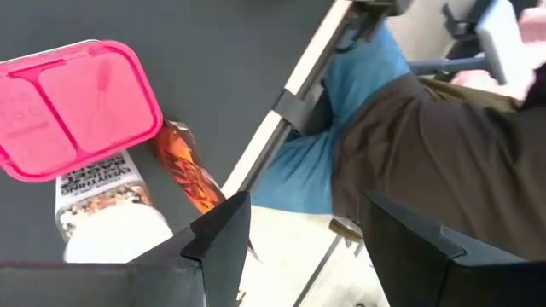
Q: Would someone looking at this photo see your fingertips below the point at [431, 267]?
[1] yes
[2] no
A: [2] no
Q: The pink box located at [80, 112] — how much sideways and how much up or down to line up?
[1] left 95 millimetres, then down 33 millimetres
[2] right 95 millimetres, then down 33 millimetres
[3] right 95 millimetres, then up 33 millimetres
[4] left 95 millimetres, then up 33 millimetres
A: [4] left 95 millimetres, then up 33 millimetres
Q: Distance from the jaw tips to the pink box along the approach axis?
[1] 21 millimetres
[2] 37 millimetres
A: [1] 21 millimetres
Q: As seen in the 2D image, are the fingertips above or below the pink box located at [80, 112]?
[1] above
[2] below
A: [2] below
